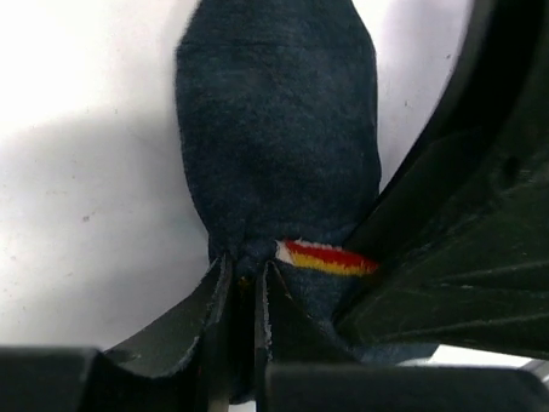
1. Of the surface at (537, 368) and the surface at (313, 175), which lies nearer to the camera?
surface at (313, 175)
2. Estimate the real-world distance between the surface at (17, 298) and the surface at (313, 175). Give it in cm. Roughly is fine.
10
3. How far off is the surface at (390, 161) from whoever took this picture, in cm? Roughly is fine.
19
